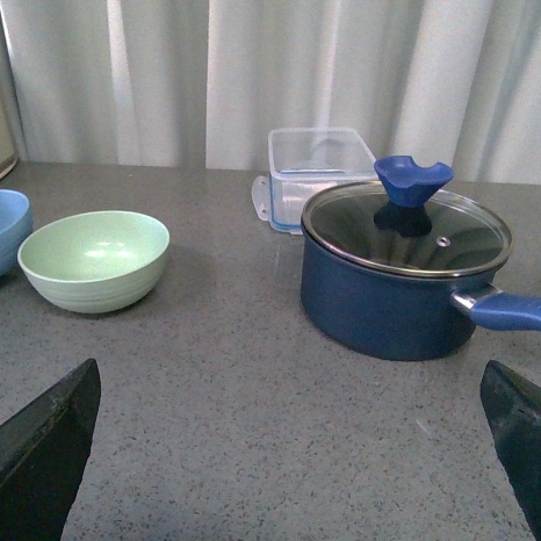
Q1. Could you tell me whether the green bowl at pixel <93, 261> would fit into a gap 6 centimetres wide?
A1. No.

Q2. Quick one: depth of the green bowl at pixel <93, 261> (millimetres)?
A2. 483

